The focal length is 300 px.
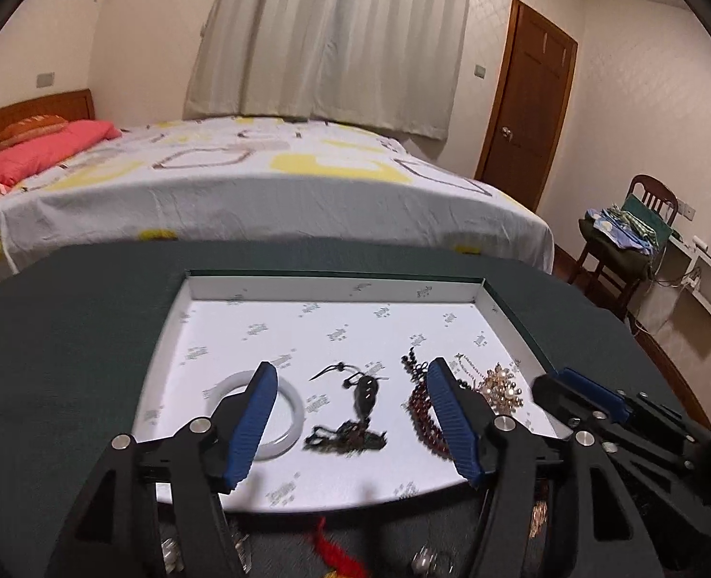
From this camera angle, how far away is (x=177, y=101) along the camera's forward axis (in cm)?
129.2

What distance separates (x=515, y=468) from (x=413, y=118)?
6.370ft

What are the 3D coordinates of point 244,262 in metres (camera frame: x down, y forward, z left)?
(-0.035, 0.363, 0.144)

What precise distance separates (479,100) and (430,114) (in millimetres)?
452

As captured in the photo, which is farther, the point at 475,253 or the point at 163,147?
the point at 163,147

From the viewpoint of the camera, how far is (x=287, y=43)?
3.932 feet

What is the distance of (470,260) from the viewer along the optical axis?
19.36 inches

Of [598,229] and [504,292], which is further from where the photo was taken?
[598,229]

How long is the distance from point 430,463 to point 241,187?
0.438 m

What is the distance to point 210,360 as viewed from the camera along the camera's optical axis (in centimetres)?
21.1

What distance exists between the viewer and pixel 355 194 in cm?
45.9

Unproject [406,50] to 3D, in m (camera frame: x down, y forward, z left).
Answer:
(-1.446, 1.325, -0.310)

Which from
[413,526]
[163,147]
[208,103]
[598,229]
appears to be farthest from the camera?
[208,103]

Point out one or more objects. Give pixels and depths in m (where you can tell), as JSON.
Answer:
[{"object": "red tassel charm", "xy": [335, 557]}, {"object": "chair", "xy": [614, 255]}, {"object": "pink pillow", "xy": [38, 157]}, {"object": "dark green table", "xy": [86, 317]}, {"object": "curtain", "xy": [330, 44], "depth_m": 1.267}, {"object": "brown door", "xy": [526, 102], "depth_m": 1.632}]

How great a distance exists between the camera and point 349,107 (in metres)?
1.503

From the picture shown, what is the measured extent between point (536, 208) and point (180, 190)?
274.3 cm

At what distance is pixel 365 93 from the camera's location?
4.788 feet

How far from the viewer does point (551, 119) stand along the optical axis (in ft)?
5.713
